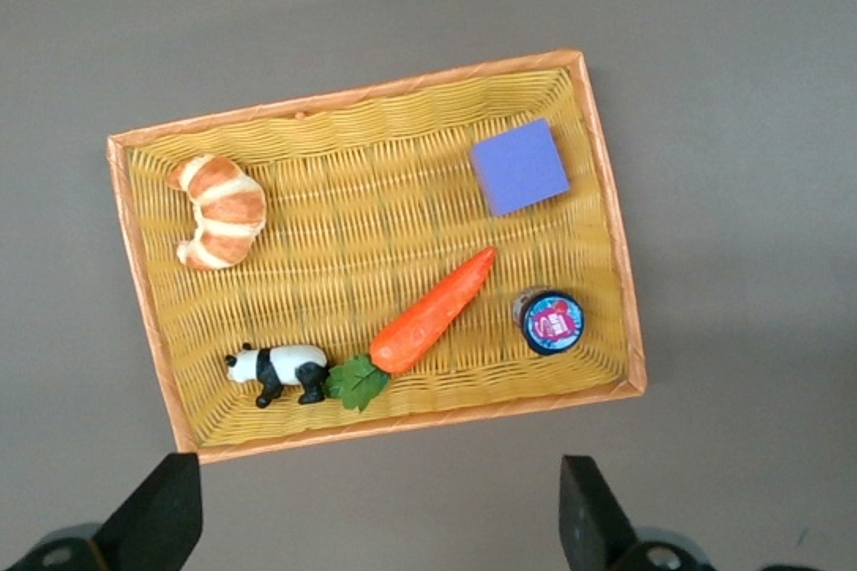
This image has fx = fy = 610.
Is it a mistake to try to cover the blue-purple block located at 516,163 with a cloth cut exactly to the outline of the basket located at 366,175?
[A] yes [B] no
B
To describe the basket located at 366,175 compared to the blue-purple block located at 516,163 in real life, which word is accurate, bigger or smaller?
[A] bigger [B] smaller
A
